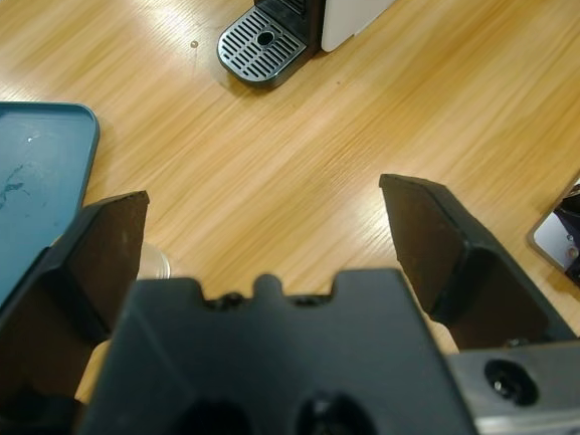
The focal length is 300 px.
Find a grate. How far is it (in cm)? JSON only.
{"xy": [256, 47], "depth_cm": 32.5}
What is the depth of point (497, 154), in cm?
29.8
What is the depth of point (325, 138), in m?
0.319
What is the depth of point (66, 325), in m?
0.077
